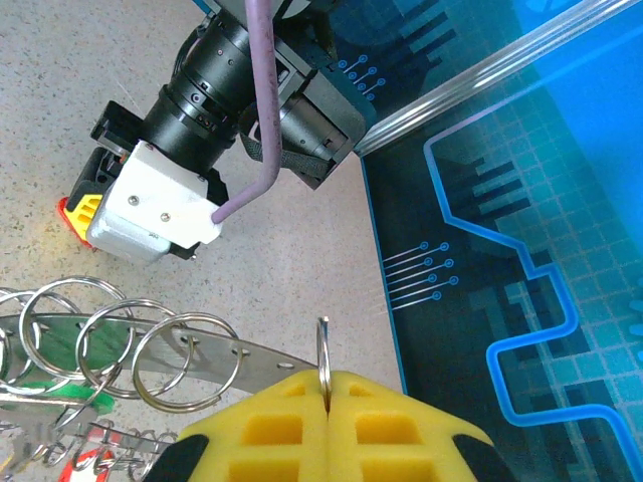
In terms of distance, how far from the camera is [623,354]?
0.552 metres

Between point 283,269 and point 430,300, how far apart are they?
35.1cm

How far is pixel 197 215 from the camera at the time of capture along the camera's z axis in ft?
0.770

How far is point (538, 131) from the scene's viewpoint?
744 millimetres

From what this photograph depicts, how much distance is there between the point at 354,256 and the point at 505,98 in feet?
1.532

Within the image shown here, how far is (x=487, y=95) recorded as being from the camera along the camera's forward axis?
2.761ft

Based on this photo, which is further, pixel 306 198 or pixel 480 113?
pixel 480 113

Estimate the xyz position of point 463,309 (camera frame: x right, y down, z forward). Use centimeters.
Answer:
(25.5, 11.7, 71.1)

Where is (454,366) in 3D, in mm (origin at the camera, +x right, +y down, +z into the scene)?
(230, 212, 686)

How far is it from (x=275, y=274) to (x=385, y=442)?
0.448 m

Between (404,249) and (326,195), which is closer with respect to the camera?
(326,195)

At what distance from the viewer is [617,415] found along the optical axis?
53.3cm

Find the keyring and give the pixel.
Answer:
[216, 345]

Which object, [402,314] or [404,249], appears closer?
[402,314]

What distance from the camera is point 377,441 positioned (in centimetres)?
7.2

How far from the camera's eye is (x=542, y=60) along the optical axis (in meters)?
0.791

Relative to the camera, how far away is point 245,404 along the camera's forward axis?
74 millimetres

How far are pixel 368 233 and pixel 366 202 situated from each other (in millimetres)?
90
